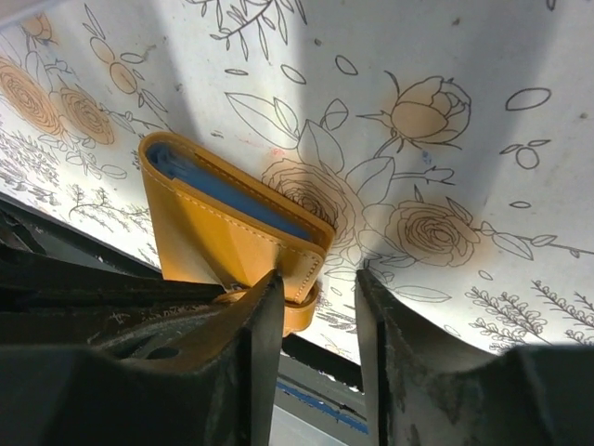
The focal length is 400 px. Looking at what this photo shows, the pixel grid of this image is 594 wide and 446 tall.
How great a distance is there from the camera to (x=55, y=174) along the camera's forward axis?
0.239m

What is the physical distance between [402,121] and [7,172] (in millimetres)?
290

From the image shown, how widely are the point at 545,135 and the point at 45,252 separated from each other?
0.414 meters

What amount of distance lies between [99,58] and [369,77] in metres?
0.099

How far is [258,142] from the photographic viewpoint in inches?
5.01

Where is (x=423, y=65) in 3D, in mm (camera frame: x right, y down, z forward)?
(27, -33, 83)

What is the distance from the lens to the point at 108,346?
0.411 feet

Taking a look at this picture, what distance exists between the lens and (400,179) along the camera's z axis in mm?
108

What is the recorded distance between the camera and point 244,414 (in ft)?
0.289

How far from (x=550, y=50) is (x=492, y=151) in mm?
24

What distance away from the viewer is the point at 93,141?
0.186m

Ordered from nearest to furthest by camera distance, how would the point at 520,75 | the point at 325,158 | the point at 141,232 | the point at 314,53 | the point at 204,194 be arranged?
1. the point at 520,75
2. the point at 314,53
3. the point at 325,158
4. the point at 204,194
5. the point at 141,232

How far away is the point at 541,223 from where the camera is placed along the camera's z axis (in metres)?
0.094

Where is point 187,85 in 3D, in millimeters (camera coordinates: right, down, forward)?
(-34, -42, 127)

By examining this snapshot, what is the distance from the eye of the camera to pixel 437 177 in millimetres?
101

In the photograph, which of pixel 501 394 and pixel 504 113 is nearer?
pixel 501 394

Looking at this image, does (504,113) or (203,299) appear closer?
(504,113)

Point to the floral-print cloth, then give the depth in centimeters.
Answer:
(528, 139), 8.2 centimeters
